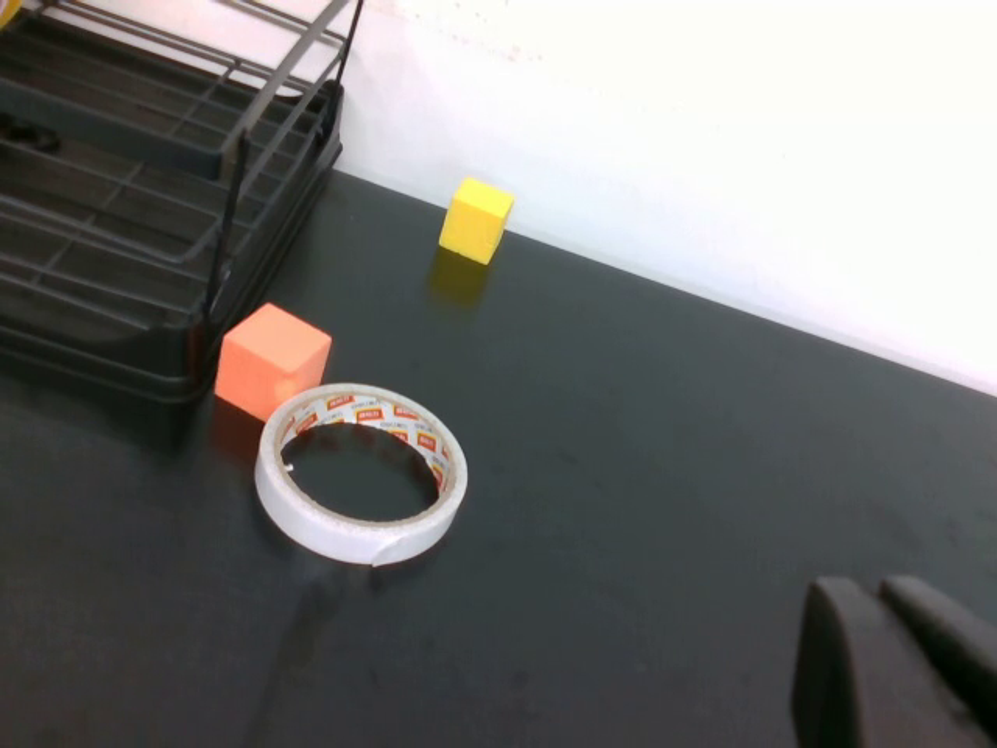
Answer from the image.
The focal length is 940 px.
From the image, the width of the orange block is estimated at 4.8cm.
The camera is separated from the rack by 54.4cm.
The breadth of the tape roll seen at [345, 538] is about 9.2cm.
